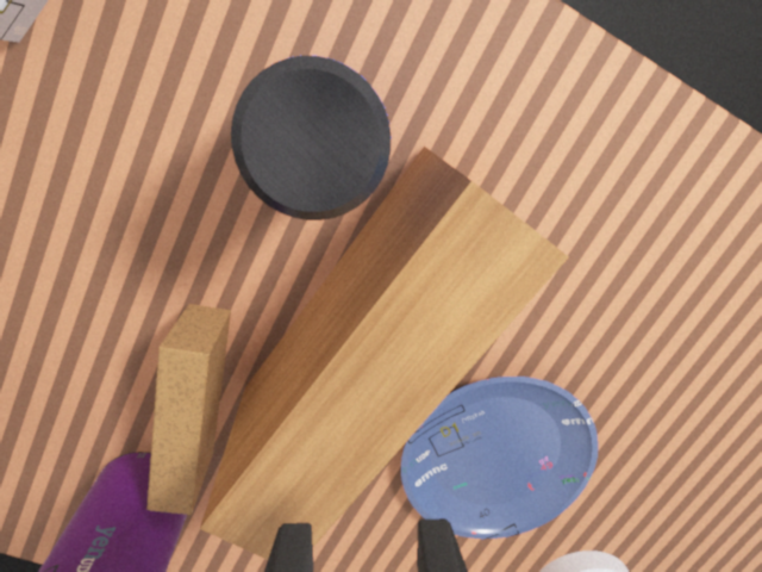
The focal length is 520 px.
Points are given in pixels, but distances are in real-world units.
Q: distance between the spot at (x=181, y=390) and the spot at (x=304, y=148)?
roughly 17 cm
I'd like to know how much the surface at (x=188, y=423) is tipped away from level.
roughly 0 deg
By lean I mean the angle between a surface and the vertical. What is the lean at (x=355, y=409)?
roughly 90 deg
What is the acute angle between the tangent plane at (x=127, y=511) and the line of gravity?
roughly 0 deg
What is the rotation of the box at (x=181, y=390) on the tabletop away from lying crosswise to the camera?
roughly 78 deg
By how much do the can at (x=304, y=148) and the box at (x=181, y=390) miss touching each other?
roughly 11 cm
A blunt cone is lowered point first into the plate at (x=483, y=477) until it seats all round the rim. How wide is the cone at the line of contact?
roughly 13 cm
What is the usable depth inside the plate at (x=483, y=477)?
roughly 1 cm
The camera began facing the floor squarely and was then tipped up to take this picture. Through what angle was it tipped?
roughly 21 deg
